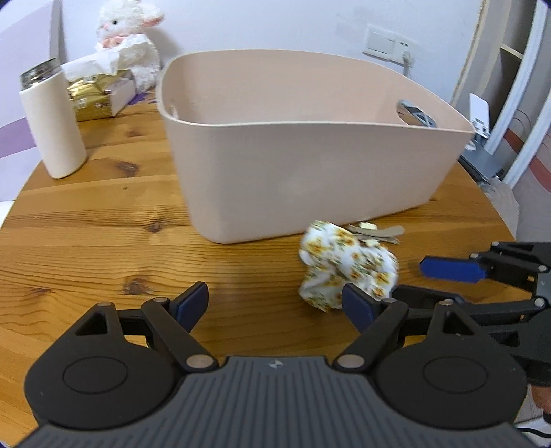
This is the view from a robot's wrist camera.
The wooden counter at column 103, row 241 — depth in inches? Roughly 7.9 inches.
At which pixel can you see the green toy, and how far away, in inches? This photo doesn't show any green toy.
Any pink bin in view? yes
